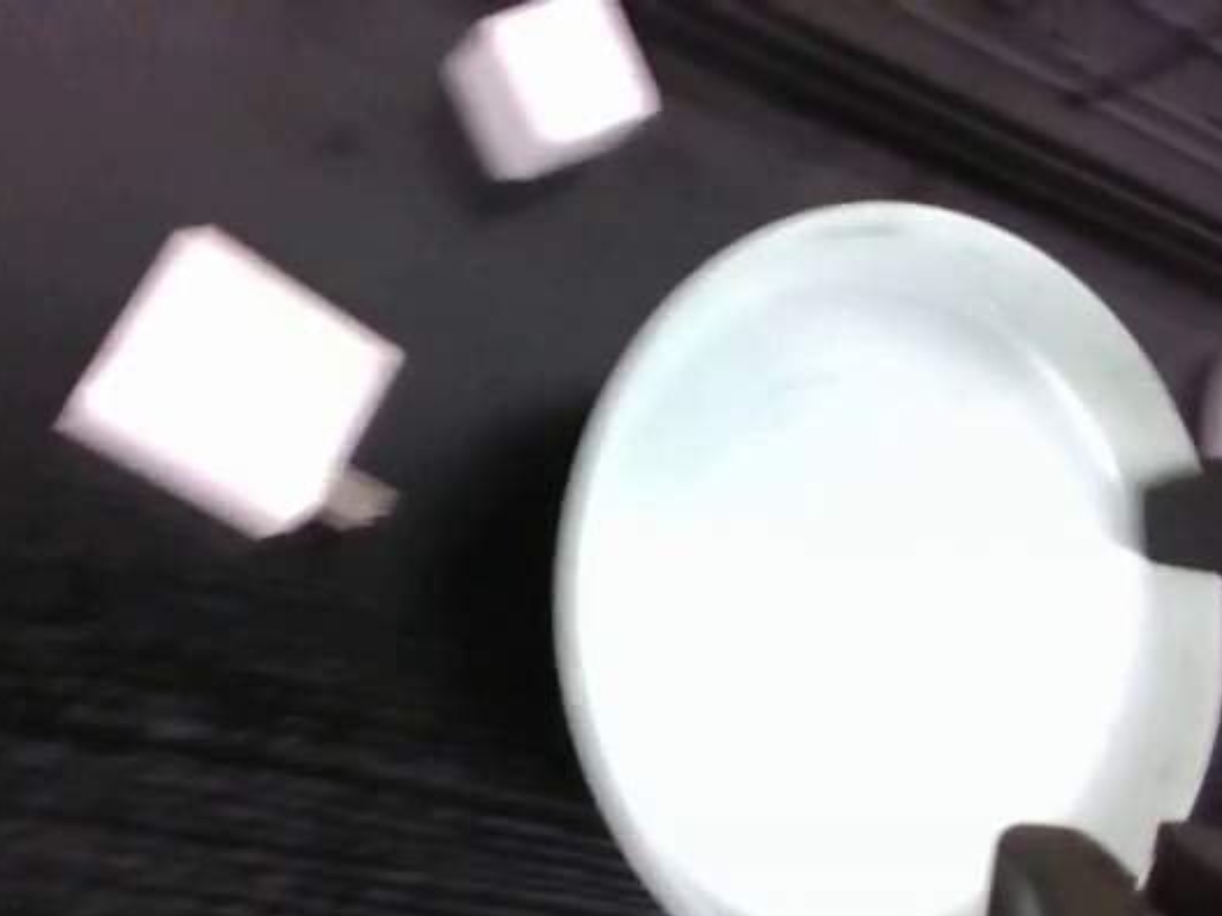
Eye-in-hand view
### Which way in the image, up or down, should the robot move the white cube at x=235, y=388 to put it at the plate at x=873, y=631?
down

### In the picture, would the white cube at x=235, y=388 be moved right or left to get to the plate at x=873, y=631?
right

### If the fingers spread to 10 centimeters, is the white cube at x=235, y=388 narrow enough for them?
yes

